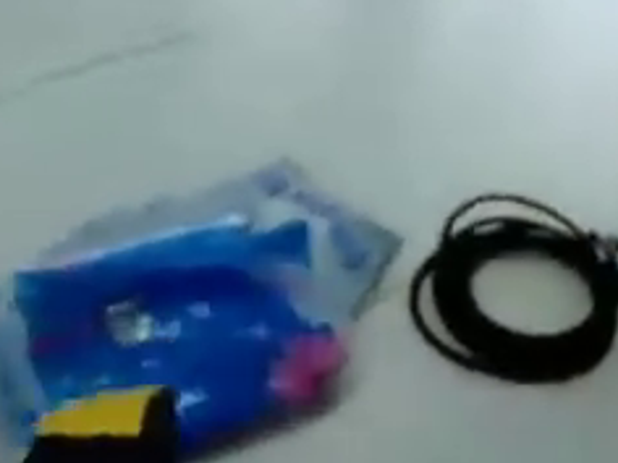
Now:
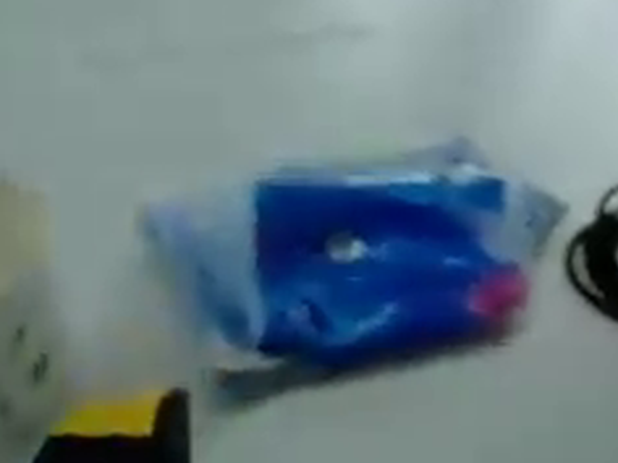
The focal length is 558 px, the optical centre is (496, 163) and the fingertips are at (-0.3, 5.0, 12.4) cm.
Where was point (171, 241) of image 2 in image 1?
out of view
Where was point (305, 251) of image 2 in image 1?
[91, 334]
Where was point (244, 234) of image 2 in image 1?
[25, 327]
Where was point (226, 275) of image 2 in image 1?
[20, 374]
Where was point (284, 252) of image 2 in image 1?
[64, 342]
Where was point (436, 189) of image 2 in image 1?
[231, 243]
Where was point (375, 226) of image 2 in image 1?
[165, 298]
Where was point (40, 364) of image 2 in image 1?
out of view
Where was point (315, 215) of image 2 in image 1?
[92, 296]
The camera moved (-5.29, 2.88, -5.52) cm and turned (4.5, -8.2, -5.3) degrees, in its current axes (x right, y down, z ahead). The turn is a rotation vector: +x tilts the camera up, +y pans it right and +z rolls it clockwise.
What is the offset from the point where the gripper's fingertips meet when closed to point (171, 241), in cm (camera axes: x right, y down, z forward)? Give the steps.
Match in image 1: out of view, so can't triangulate
Estimated depth ≈ 22.5 cm
Right of the camera ≈ -15.0 cm
Down from the camera ≈ 3.7 cm
From the fingertips = (right, down, depth) - fingertips = (-15.0, 3.7, 22.5) - (-0.3, 5.0, 12.4) = (-14.7, -1.3, 10.1) cm
Between the fingers? no
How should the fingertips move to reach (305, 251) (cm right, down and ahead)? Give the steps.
Match in image 1: (91, 334)
Lens distortion: too large to triangulate
Estimated depth ≈ 23.2 cm
Right of the camera ≈ -8.3 cm
Down from the camera ≈ 3.9 cm
From the fingertips = (right, down, depth) - fingertips = (-8.3, 3.9, 23.2) - (-0.3, 5.0, 12.4) = (-8.0, -1.1, 10.8) cm
Between the fingers? no
